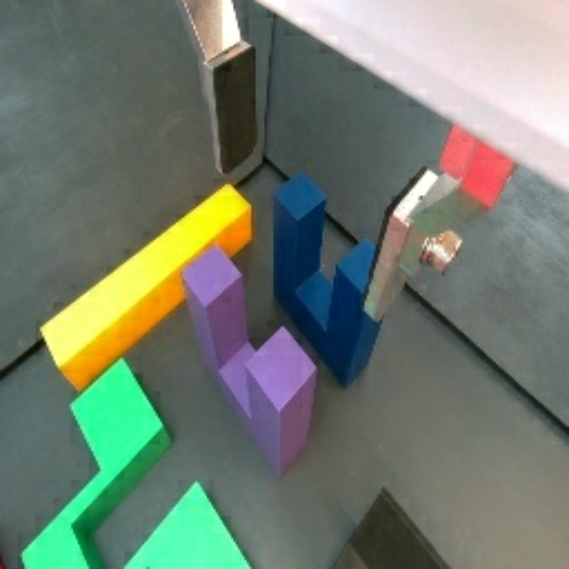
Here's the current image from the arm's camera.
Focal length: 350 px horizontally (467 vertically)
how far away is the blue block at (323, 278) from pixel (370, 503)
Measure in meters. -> About 0.141 metres.
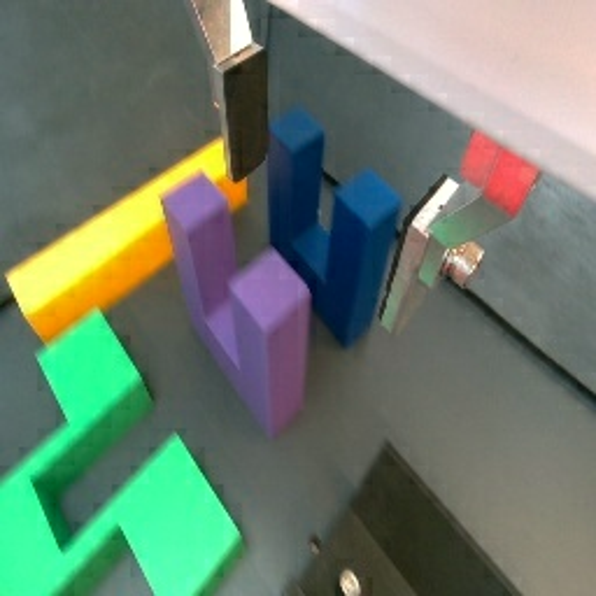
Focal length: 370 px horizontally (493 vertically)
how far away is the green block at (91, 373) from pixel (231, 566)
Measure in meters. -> About 0.130 metres.
